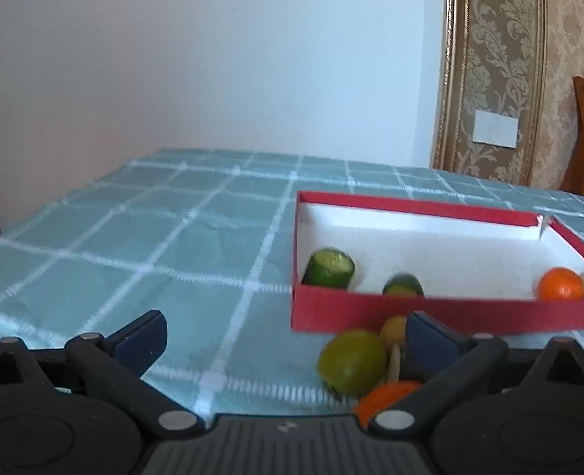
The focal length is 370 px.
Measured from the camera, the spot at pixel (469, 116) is 0.887 meters away.
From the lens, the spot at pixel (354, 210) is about 0.389 meters away.
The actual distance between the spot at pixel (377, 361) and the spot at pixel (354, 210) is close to 0.235 meters.
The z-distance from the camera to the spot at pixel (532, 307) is 0.218 meters.
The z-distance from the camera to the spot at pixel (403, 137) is 0.975 meters.
